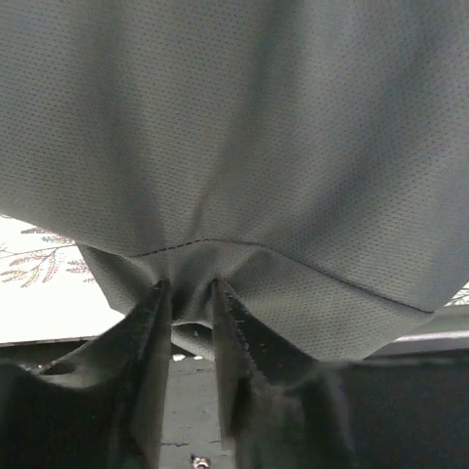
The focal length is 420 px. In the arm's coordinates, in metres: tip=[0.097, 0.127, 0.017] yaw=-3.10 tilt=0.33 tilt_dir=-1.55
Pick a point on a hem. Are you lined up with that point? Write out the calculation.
Hem: pixel (191, 274)
Going straight down, the gripper lands at: (191, 291)
Offset right in the image ~ 0.000 m
Offset up in the image ~ 0.009 m
Image right, in the arm's axes = (cos(yaw), sin(yaw)) = (cos(-3.10), sin(-3.10)) = (-0.999, -0.042)
Image up, in the arm's axes = (-sin(yaw), cos(yaw)) = (0.042, -0.999)
Move = offset right * image right + offset up * image up = 0.000 * (-0.999, -0.042) + 0.009 * (0.042, -0.999) = (0.000, -0.009) m
Goal = tip + move = (0.097, 0.127) + (0.000, -0.009) = (0.097, 0.118) m
Distance to move = sqrt(0.000**2 + (-0.009)**2) = 0.009 m
Lined up (within 0.02 m)? 0.009 < 0.02, so yes
